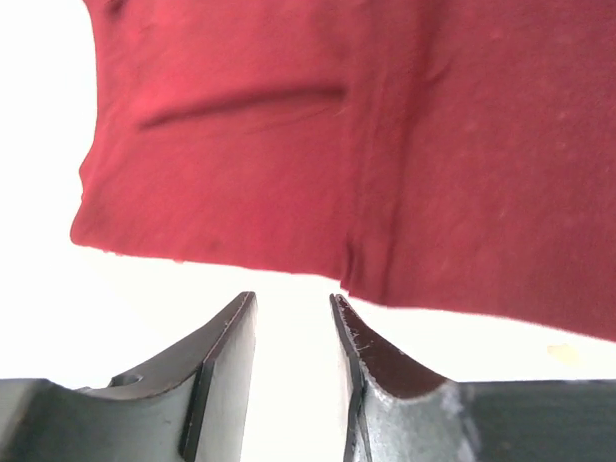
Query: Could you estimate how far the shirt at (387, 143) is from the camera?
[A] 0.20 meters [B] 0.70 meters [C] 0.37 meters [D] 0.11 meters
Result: A
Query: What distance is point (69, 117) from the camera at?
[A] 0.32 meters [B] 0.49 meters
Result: A
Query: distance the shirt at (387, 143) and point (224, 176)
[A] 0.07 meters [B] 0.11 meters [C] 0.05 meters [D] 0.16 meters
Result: B
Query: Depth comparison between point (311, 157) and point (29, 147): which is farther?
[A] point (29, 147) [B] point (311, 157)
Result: A
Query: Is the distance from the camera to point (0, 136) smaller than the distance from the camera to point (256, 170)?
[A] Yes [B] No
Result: B
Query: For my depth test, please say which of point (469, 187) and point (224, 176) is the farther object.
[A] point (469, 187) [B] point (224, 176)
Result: B
